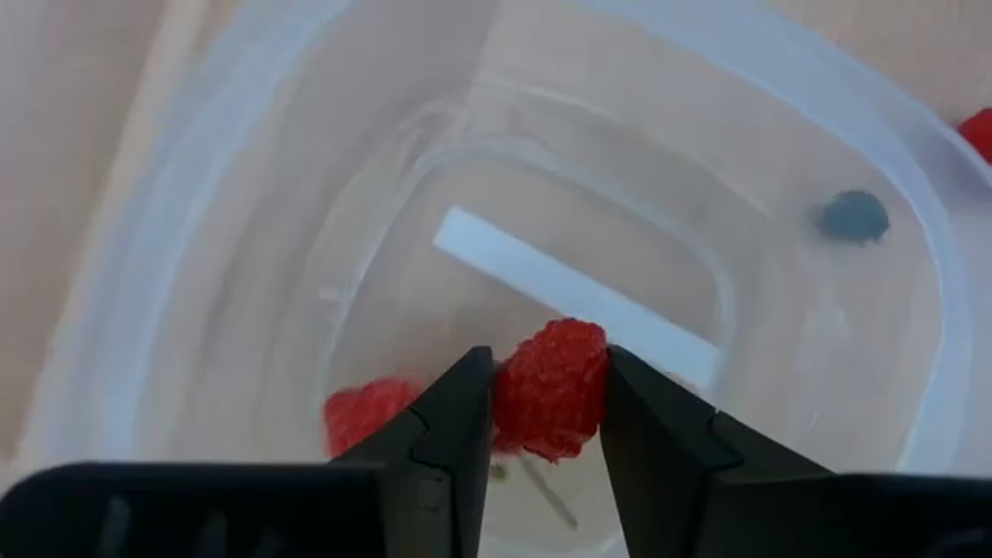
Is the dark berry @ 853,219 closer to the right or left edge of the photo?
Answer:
right
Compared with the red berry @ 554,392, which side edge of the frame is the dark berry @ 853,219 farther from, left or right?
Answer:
left
